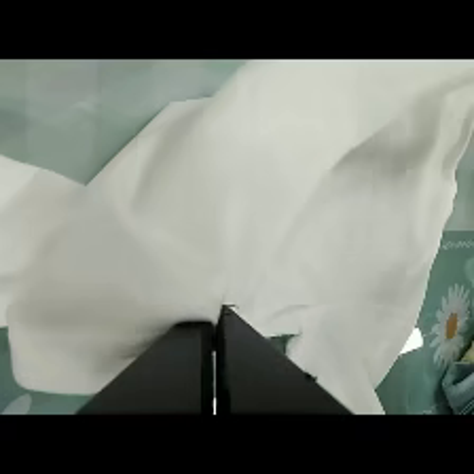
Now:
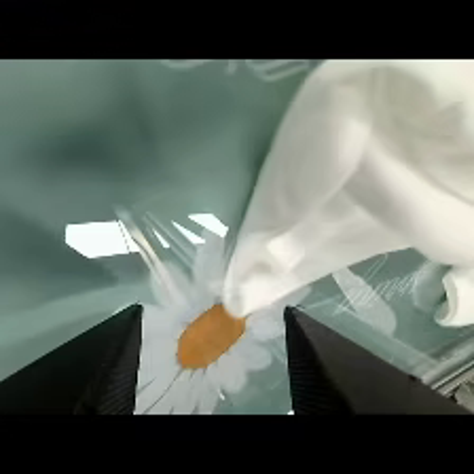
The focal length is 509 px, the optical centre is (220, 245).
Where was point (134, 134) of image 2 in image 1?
out of view
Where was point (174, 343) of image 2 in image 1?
out of view
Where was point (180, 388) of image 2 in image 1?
out of view
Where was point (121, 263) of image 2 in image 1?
out of view
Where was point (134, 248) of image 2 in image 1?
out of view
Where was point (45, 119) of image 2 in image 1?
out of view
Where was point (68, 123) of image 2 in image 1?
out of view
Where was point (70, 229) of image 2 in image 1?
out of view
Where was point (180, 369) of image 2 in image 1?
out of view
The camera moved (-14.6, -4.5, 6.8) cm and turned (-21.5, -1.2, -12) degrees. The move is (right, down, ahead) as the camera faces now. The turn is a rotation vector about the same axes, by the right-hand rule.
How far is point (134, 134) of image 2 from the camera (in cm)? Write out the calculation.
In image 1: out of view, so can't triangulate
Depth by eye ≈ 14.4 cm
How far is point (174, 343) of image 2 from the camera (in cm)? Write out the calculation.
In image 1: out of view, so can't triangulate
Depth by eye ≈ 21.0 cm
